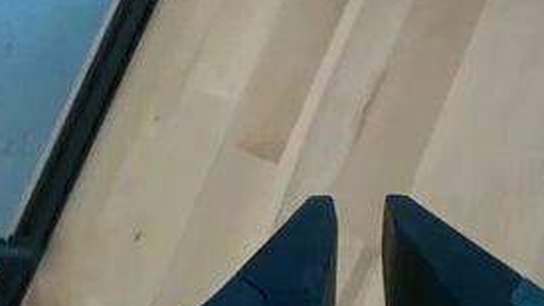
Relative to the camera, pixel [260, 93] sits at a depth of 48.5 cm.
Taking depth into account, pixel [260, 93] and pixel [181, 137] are 7.0 cm apart.
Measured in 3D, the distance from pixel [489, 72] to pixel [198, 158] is 22.3 cm.
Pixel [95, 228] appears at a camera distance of 50.6 cm.
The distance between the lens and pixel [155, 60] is 50.9 cm.
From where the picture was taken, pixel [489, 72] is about 44.5 cm away.
